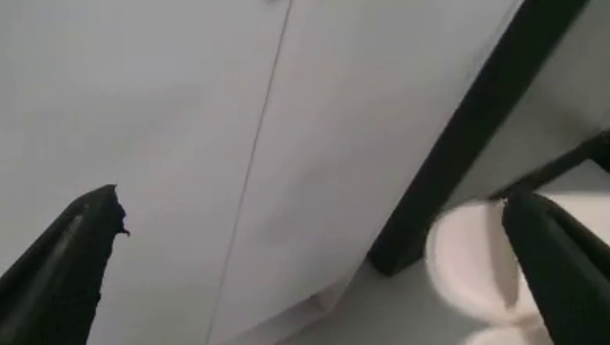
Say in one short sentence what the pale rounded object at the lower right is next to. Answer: It is next to the lower end of a dark post.
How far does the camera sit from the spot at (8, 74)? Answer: 23.5 centimetres
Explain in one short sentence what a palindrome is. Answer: A palindrome is a word or phrase that reads the same forwards and backwards.
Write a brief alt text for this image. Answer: Blurry tilted gripper view of pale panels and a dark post
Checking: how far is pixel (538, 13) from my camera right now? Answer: 59.7 centimetres
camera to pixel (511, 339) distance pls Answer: 29.1 centimetres
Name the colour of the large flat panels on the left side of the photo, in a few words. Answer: White or pale grey
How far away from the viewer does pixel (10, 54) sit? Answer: 22.9 centimetres
